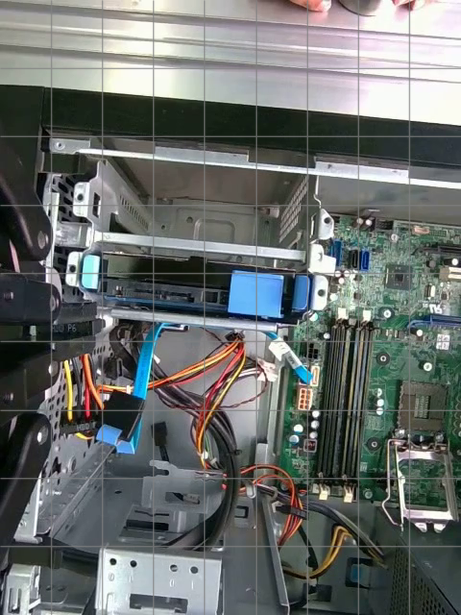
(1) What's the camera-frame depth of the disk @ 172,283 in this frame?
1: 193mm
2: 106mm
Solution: 1
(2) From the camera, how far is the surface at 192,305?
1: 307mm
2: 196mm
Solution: 2
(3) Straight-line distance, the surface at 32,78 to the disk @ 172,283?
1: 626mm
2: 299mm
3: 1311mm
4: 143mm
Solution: 2
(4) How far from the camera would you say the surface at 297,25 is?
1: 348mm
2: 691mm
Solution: 1
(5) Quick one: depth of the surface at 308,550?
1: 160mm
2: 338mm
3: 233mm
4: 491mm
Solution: 2
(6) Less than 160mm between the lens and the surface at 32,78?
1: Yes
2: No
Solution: 2
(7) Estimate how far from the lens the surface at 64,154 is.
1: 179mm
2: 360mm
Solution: 1
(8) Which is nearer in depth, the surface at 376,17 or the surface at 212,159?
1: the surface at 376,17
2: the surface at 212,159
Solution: 2
